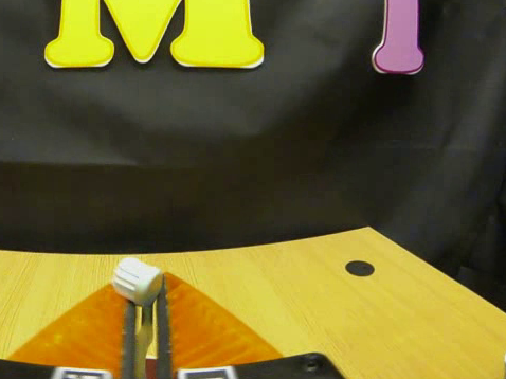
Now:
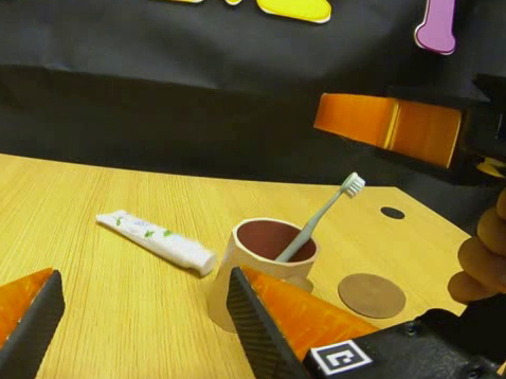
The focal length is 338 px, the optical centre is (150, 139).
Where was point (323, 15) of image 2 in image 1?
[254, 57]
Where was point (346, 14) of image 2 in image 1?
[284, 50]
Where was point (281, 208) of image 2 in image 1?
[220, 279]
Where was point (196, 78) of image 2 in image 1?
[112, 153]
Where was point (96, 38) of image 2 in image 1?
[0, 120]
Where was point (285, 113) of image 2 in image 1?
[221, 178]
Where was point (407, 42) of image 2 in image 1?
[363, 70]
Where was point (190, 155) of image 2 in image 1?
[122, 232]
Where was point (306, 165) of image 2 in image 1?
[261, 223]
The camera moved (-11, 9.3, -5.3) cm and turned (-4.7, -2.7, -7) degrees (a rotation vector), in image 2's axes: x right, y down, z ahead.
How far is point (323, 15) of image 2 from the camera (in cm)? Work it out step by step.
In image 1: (254, 57)
Lens distortion: too large to triangulate
Depth ≈ 51.1 cm
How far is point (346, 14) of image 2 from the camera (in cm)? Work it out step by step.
In image 1: (284, 50)
Lens distortion: too large to triangulate
Depth ≈ 50.7 cm
